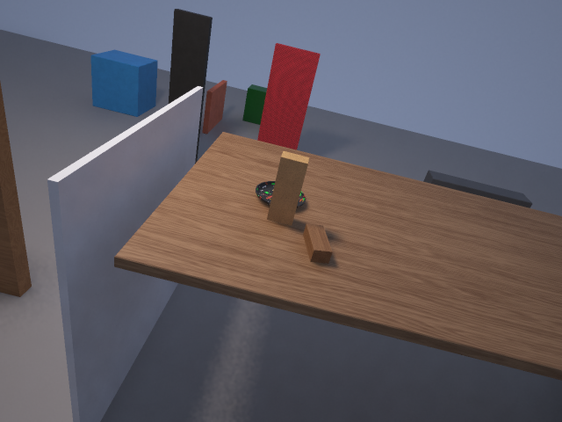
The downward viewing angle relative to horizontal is 30°.
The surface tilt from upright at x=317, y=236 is 90°.
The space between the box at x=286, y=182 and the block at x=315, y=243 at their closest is 4cm.
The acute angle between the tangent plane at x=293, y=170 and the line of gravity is 0°.
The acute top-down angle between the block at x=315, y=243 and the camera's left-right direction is 84°.
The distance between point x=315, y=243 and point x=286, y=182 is 17cm.
